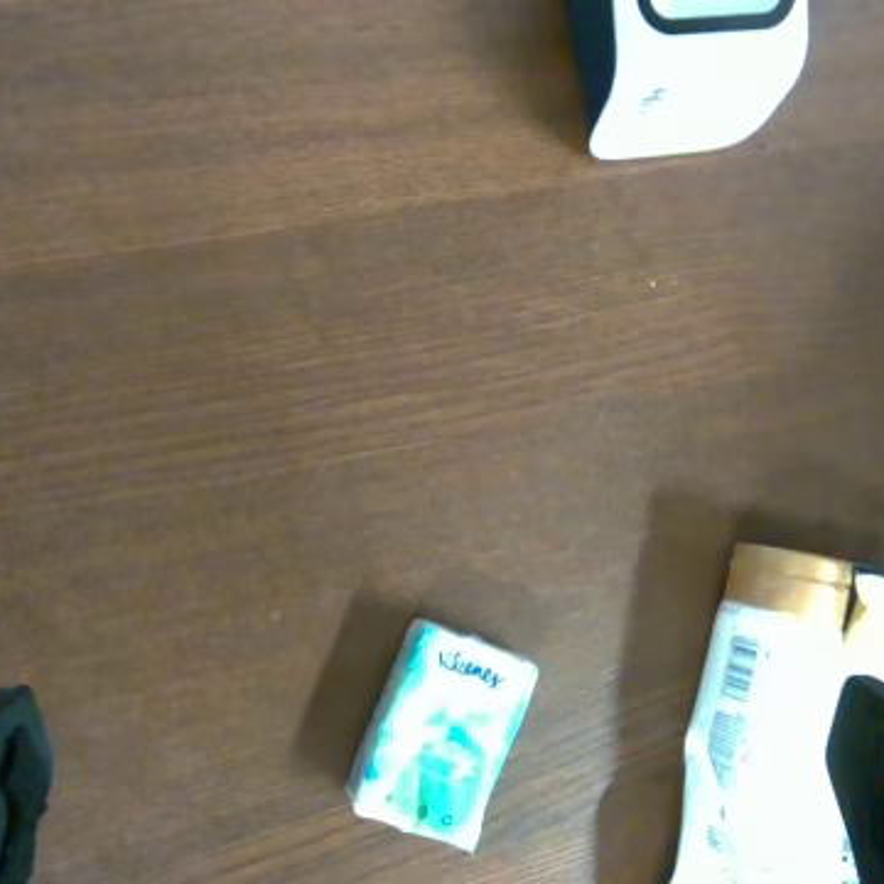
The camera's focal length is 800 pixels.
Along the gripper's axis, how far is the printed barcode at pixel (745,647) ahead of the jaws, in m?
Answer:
~0.192m
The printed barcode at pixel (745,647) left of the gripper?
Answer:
no
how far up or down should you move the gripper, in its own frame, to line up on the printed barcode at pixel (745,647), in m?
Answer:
down: 0.151m
